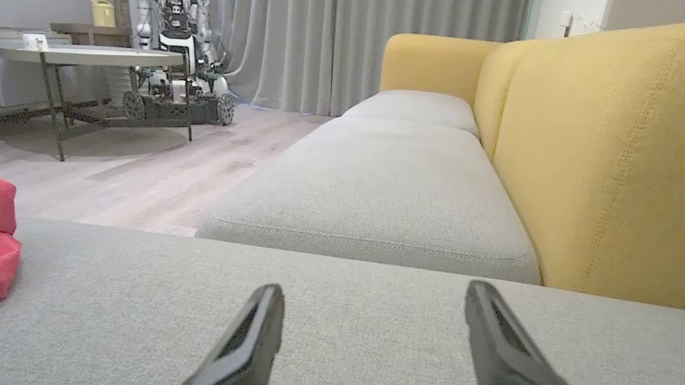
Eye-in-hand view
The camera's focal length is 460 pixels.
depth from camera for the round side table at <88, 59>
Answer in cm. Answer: 209.9 centimetres.
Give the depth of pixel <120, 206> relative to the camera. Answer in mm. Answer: 1664 millimetres.
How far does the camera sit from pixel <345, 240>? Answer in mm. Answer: 691 millimetres.
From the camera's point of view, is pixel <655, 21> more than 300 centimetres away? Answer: Nope.
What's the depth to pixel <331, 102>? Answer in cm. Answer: 403.7 centimetres.
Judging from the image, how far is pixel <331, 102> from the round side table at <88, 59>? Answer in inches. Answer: 86.2 inches.
